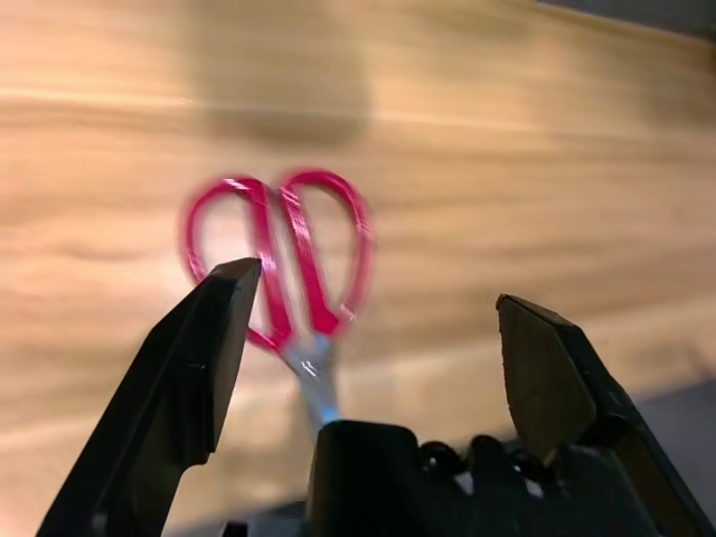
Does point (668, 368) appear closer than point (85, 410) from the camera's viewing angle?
No

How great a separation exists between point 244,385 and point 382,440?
5.70 inches

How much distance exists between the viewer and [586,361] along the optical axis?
0.288ft

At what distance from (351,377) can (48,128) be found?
0.176 metres

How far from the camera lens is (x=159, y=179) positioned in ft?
0.666

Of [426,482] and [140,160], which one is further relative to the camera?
[140,160]

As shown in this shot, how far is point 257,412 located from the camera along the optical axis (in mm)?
194

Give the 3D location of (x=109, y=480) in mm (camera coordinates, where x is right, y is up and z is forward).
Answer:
(-34, -29, 60)

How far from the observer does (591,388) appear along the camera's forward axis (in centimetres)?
8.1

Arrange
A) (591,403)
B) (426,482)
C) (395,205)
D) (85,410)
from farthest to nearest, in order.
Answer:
(395,205), (85,410), (591,403), (426,482)

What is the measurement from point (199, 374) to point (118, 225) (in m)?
0.141

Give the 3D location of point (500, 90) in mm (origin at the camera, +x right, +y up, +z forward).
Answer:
(91, 114, 274)

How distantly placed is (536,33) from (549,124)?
68mm

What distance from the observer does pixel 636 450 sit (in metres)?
0.073

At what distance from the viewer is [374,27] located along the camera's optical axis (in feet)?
0.840

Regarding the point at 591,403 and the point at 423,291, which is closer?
the point at 591,403

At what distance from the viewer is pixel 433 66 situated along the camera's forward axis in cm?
26.3

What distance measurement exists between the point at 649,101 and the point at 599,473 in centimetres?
34.1

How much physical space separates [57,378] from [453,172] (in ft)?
0.703

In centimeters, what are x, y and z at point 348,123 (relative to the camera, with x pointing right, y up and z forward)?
(-0.3, 8.0, 23.8)

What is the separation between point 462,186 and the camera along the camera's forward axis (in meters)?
0.250

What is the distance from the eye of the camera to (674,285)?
282 mm

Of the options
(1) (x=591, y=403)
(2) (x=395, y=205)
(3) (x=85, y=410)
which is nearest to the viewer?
(1) (x=591, y=403)
